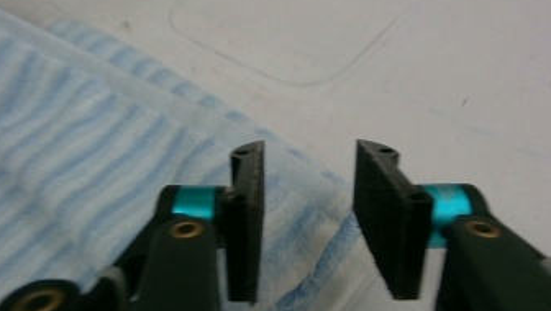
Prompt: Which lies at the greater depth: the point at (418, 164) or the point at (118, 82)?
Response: The point at (118, 82).

